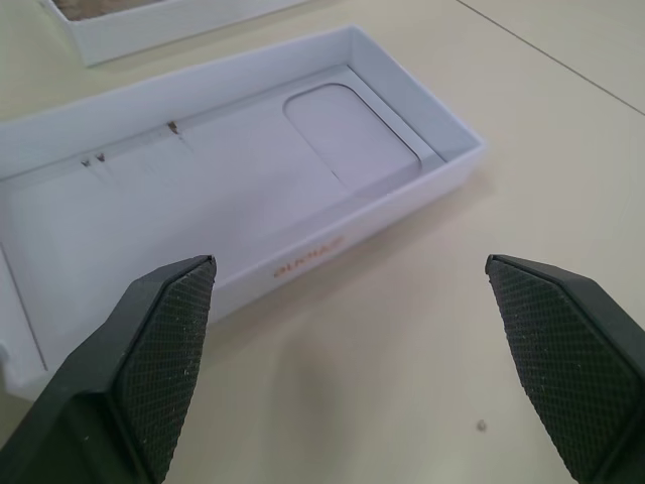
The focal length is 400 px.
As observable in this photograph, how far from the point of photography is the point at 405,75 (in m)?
0.21

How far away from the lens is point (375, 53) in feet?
0.72

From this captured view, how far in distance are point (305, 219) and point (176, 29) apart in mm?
152

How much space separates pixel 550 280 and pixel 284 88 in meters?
0.19

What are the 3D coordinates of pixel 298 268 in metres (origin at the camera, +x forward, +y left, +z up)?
(0.152, 0.007, -0.010)

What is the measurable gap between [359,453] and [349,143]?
0.462 ft

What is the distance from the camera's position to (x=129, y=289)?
0.07 meters

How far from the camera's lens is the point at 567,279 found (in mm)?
75

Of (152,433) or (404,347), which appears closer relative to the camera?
(152,433)

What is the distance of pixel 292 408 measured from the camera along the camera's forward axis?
0.432ft

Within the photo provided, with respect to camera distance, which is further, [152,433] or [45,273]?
[45,273]

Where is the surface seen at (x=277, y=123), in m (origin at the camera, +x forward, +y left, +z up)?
(0.207, 0.021, 0.062)

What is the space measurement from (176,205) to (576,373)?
15.4cm

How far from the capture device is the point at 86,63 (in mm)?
214

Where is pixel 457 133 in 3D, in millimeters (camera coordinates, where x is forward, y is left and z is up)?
(188, -66, 51)

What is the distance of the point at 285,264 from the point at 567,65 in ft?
0.86

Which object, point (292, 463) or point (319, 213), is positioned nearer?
point (292, 463)

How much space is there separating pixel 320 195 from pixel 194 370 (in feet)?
0.37

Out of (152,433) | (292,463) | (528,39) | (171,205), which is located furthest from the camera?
(528,39)

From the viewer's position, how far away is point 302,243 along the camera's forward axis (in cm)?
13.8

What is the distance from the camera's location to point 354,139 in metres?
0.21

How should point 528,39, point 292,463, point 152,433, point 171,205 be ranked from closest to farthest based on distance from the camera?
point 152,433, point 292,463, point 171,205, point 528,39

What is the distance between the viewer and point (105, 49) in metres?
0.22
